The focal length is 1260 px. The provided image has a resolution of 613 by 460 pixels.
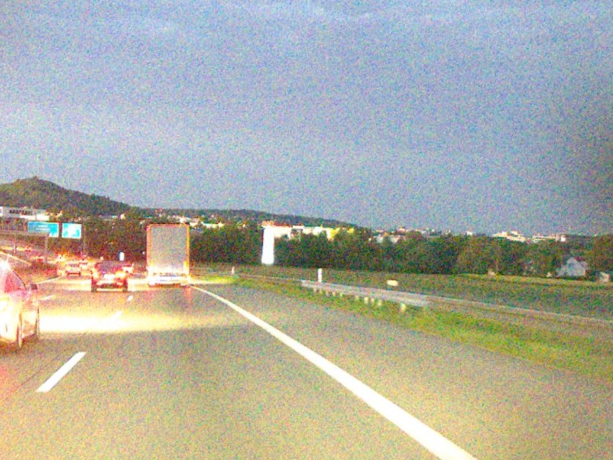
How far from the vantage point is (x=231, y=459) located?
9.71 meters

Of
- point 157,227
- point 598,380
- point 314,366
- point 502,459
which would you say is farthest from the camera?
point 157,227

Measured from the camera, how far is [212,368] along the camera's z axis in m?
18.3

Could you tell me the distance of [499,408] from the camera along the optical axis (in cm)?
1390

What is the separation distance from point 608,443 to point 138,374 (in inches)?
305

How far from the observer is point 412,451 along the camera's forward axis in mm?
10428

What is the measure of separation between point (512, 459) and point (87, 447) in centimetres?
342

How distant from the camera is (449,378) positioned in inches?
682

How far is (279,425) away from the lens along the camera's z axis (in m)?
12.0

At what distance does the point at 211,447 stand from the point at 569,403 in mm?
5520

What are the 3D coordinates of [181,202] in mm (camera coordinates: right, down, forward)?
(-7706, -1590, 77561)

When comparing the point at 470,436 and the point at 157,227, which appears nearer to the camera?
the point at 470,436

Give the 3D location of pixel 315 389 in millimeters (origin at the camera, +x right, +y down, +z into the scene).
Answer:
(103, 1848, 15331)

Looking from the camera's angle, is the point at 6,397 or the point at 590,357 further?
the point at 590,357

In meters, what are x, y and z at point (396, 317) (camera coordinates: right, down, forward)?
(2.41, 2.24, 34.12)

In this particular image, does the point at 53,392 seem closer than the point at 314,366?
Yes

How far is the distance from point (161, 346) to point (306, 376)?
20.5ft

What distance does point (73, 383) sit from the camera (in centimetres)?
1565

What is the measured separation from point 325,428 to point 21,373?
6.51m

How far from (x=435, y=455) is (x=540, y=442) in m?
1.41

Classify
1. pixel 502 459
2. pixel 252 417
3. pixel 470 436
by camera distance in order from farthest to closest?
pixel 252 417, pixel 470 436, pixel 502 459

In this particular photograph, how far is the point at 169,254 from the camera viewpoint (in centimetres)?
7756

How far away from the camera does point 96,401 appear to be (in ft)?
44.6
